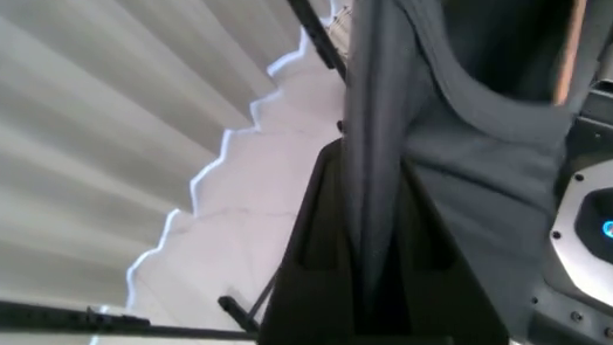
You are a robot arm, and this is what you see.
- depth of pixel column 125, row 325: 0.75 m
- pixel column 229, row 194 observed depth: 1.46 m
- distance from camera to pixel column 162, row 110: 1.30 m
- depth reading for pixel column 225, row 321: 1.25 m
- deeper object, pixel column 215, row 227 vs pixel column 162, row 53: Pixel column 215, row 227
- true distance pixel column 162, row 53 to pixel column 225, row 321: 0.88 m
